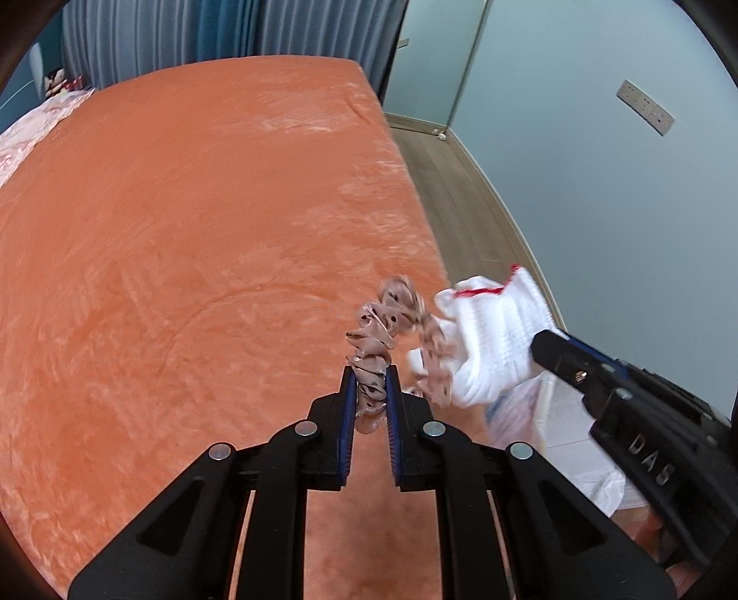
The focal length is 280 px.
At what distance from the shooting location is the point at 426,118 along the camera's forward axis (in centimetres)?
167.0

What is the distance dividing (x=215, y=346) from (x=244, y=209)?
0.195 meters

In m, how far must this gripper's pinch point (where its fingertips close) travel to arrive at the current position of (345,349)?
0.150

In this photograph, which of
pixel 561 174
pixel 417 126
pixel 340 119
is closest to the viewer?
pixel 340 119

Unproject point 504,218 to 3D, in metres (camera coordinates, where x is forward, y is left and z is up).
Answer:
(1.267, -0.675, 0.407)

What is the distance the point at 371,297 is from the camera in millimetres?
315

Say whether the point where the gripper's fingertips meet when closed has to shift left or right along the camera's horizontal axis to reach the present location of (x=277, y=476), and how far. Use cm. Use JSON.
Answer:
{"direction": "left", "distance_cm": 2.3}

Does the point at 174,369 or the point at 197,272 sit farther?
the point at 197,272

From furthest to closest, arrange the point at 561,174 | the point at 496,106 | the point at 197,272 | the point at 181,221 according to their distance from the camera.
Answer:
the point at 496,106
the point at 561,174
the point at 181,221
the point at 197,272

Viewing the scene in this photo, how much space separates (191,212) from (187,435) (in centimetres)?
29.0

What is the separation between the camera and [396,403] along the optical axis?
94 mm

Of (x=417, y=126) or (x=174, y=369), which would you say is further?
(x=417, y=126)

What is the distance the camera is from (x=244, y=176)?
381mm

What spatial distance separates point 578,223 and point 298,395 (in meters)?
1.135

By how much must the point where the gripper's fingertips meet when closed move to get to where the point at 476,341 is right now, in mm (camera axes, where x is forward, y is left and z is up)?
(24, -61, 11)

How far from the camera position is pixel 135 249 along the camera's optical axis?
0.279 metres

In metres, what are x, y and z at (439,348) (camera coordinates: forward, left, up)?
(0.150, -0.038, -0.027)

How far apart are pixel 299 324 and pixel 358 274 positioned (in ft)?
0.301

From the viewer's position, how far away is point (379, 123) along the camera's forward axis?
1.845ft

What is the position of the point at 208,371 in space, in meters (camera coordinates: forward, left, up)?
(0.236, 0.155, -0.070)

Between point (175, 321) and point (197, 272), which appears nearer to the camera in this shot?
point (175, 321)

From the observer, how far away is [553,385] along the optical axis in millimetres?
249

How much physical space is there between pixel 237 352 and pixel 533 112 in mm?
1473

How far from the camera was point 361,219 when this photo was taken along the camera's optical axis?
1.236 feet

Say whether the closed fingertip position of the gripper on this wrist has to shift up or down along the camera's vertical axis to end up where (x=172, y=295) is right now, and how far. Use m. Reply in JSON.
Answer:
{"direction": "up", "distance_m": 0.040}

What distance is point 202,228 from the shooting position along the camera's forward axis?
0.317 m

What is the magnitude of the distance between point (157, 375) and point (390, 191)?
407 millimetres
